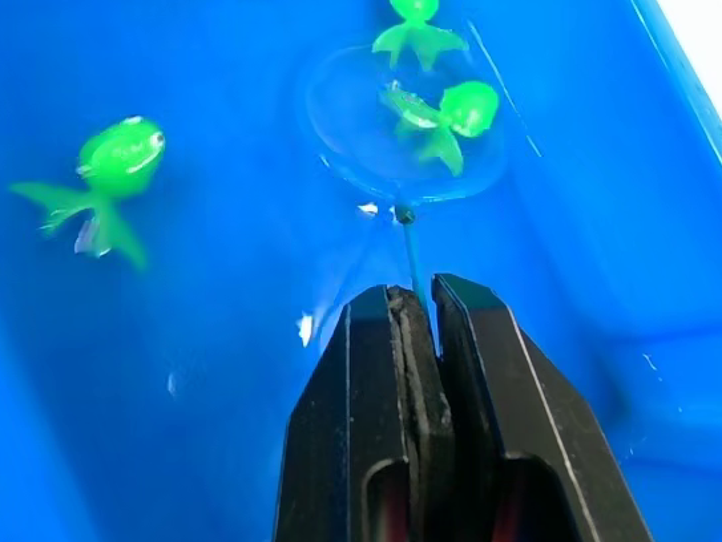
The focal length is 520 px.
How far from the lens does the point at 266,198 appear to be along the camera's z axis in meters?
0.164

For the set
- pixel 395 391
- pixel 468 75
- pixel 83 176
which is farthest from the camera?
pixel 468 75

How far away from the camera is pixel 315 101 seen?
0.178 meters

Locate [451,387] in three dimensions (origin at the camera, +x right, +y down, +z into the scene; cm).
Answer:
(1.2, 1.6, 7.0)

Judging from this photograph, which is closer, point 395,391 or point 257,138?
point 395,391

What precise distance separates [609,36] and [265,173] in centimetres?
11.2

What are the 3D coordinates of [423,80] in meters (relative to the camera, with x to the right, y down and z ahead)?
(0.023, -0.071, 0.193)

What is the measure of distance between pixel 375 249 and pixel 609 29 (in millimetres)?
96

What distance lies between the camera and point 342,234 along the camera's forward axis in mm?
167

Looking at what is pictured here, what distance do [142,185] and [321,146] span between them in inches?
2.24

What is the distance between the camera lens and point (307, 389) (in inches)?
2.59

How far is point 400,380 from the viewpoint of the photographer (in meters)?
0.065

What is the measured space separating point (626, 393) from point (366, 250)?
106 millimetres

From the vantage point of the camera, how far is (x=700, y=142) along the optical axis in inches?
5.45

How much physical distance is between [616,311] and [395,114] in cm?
10.3

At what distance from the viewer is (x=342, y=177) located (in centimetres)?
17.2

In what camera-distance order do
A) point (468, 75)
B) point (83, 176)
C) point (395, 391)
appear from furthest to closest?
point (468, 75)
point (83, 176)
point (395, 391)

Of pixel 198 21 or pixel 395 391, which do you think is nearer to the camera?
pixel 395 391

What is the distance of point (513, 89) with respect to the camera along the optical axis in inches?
7.44

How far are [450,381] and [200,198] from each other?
0.111 metres

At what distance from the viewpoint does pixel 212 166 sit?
161 millimetres

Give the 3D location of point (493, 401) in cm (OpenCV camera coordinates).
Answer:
(1.5, 1.5, 6.0)
